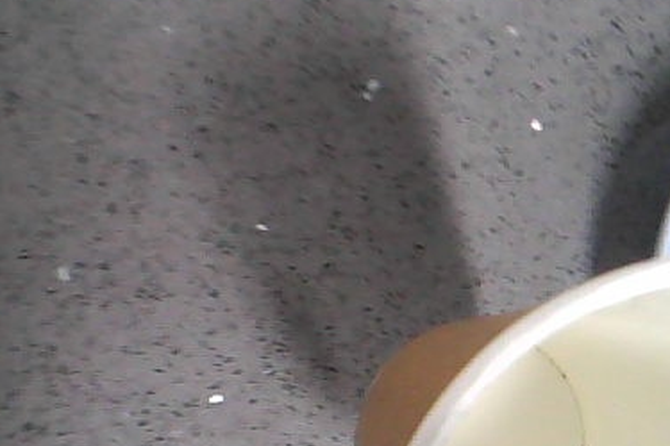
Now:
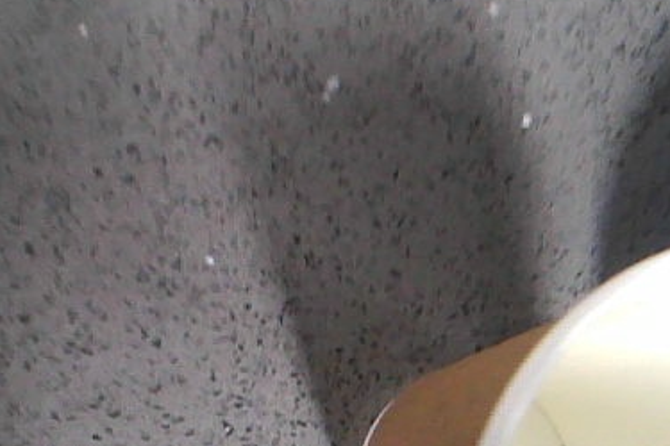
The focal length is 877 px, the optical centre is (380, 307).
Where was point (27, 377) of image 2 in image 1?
[110, 315]
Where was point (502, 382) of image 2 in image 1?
moved
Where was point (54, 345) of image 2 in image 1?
[133, 290]
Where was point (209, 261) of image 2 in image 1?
[264, 228]
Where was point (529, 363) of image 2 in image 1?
moved
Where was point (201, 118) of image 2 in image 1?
[262, 108]
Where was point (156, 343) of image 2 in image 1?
[217, 294]
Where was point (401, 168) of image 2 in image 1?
[428, 160]
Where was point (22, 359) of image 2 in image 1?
[106, 300]
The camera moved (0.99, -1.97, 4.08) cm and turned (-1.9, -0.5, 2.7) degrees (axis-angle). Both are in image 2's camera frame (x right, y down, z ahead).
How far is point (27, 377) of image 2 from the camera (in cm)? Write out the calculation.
In image 1: (110, 315)
Lens distortion: small
Corrected for the turn = (110, 315) rotated by (1.9, 0.5, -2.7) degrees = (118, 298)
Disparity in x = 118 − 27 = 91 px
Pixels from centre = 118 − 380 = -262 px
Depth = (focal length × move right − pixels from centre × move ahead) ÷ disparity = (877 × 0.99 − (-262) × 4.08) ÷ 91 = (868.23 − (-1068.96)) ÷ 91 = 1937.19 ÷ 91 = 21.3 cm
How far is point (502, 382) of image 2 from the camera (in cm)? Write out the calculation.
In image 1: it moved, so can't triangulate
Depth by eye ≈ 11.3 cm
